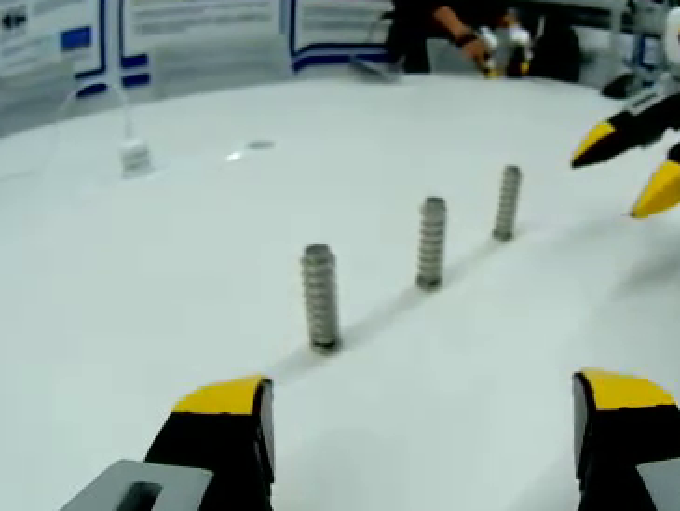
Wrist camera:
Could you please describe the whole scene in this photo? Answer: A gripper with black and yellow fingers is open over a smooth white table, where ridged metallic cylinders stand upright in a row. Another set of black and yellow gripper fingers reaches in from the right. In the background there are panels with printed text and blue borders, and a person's arm near some equipment.
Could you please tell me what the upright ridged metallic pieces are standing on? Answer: A white table
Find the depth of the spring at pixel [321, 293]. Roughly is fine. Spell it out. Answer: Eighteen centimetres
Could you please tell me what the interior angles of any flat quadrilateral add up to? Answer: The interior angles of a flat quadrilateral add up to 360 degrees.
